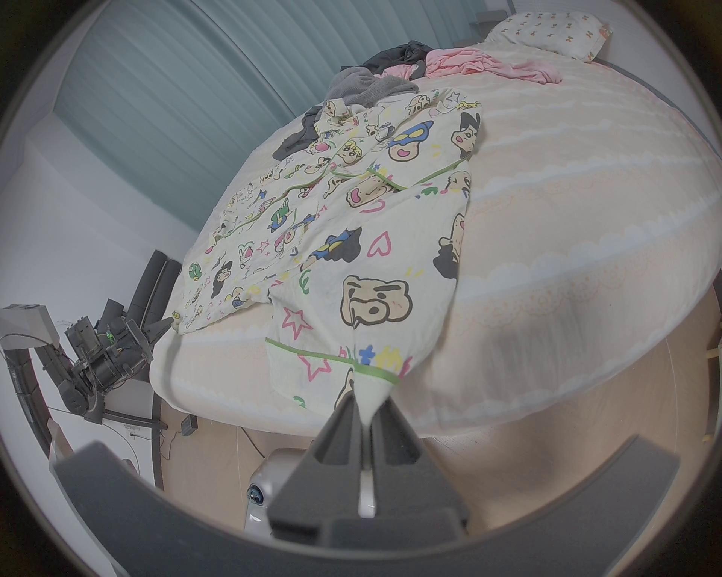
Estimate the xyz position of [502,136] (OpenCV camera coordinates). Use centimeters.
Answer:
(15.6, -16.8, 14.8)

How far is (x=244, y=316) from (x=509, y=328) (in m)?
0.243

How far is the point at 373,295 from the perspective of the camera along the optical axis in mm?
111

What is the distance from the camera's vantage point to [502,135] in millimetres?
149

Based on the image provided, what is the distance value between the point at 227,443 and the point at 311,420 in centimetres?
98.9

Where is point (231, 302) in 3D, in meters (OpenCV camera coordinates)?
(-0.158, 0.017, 0.212)

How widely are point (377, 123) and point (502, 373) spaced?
14.60 inches

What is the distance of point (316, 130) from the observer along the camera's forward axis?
0.371 m

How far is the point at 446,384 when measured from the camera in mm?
99

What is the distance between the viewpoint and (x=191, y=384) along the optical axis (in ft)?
0.698

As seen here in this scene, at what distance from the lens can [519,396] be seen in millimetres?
84

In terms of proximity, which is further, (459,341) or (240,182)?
(240,182)

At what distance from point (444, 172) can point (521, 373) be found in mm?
167

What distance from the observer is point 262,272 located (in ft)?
0.679

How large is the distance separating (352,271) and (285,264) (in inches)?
3.57

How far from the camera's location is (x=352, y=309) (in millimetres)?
109

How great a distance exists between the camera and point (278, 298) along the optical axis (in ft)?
0.483

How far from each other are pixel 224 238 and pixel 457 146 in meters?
0.425

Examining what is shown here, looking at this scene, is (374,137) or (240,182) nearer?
(374,137)

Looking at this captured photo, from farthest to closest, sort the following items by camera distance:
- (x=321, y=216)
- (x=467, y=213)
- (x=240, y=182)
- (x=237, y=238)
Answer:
(x=240, y=182), (x=237, y=238), (x=321, y=216), (x=467, y=213)

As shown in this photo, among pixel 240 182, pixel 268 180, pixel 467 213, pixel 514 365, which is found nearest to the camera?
pixel 514 365

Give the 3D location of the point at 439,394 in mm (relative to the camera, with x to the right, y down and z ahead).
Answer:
(46, 61, 99)

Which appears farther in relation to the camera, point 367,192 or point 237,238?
point 237,238
